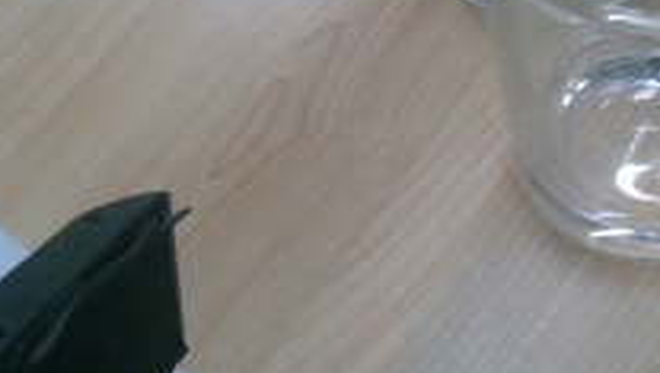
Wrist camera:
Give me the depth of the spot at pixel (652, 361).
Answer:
I'd say 0.142m.
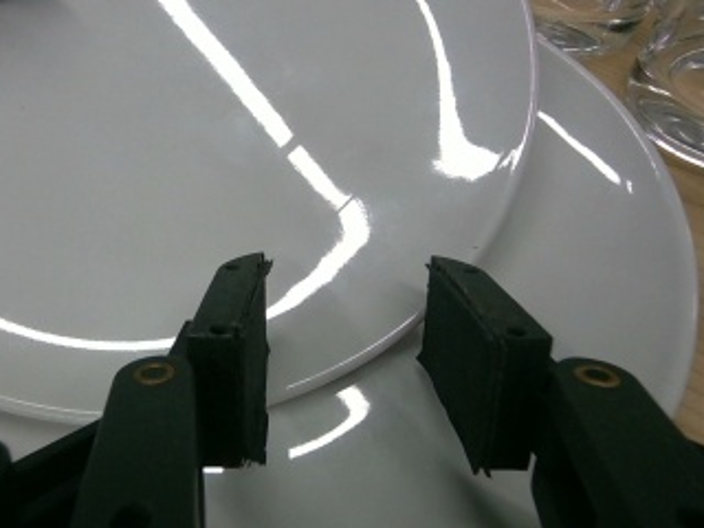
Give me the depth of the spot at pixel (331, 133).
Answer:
I'd say 0.129m.
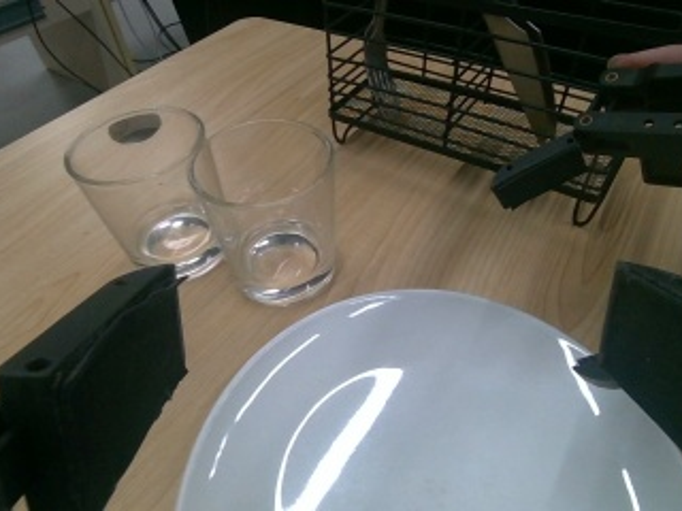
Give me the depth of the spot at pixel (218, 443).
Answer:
I'd say 0.199m.
